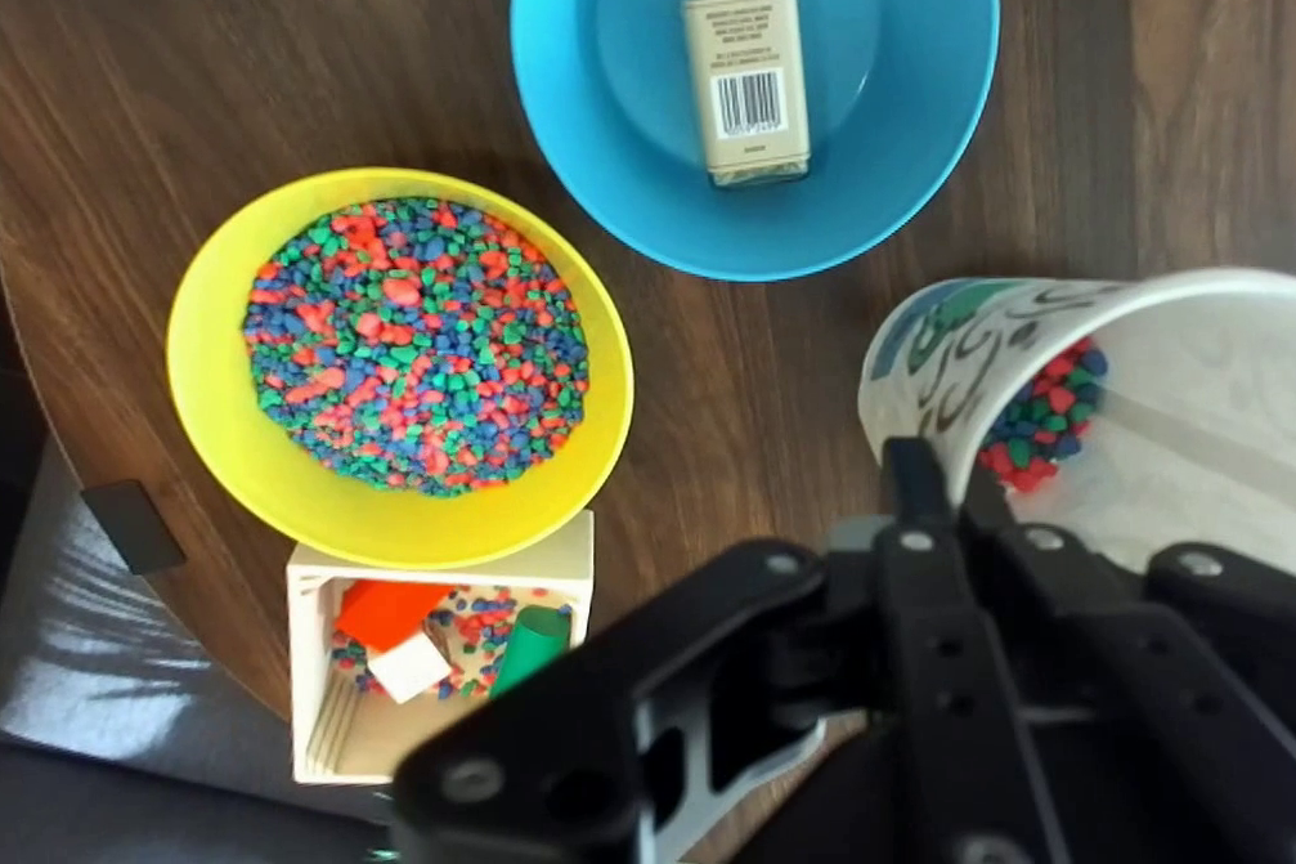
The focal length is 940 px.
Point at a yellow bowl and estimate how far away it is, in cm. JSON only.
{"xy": [377, 527], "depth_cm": 42.0}
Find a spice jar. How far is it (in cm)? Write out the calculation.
Pixel: (749, 83)
Edge pixels: (691, 63), (800, 52)
Span in pixels = sqrt((800 - 691)^2 + (63 - 52)^2) = 110 px
Actual span: about 4.2 cm
Distance from the camera = focal length * actual span / span in pixels = 940 * 4.2 / 110 = 35.9 cm
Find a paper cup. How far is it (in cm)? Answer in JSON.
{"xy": [1269, 453], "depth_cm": 18.9}
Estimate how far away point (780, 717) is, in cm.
12.3
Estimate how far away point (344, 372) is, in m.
0.388
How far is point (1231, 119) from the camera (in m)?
0.452
